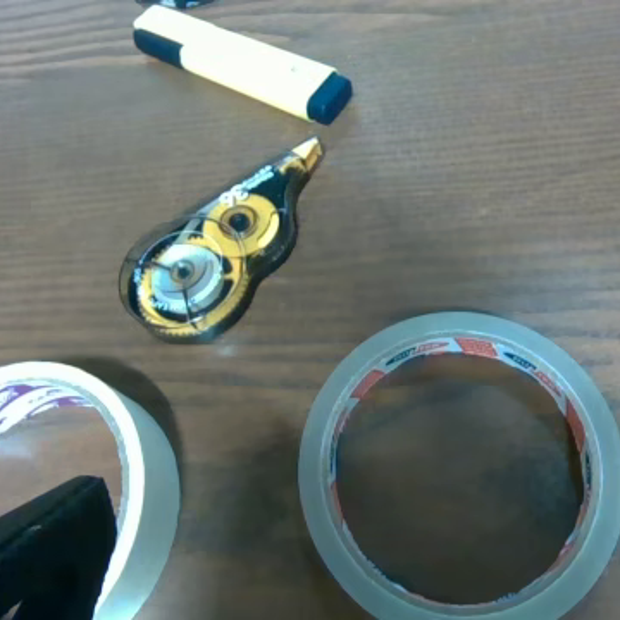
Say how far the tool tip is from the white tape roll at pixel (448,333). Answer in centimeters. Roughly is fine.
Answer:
approximately 9 cm
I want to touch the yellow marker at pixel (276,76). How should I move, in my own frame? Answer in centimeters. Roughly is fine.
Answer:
left 4 cm, up 6 cm and forward 19 cm
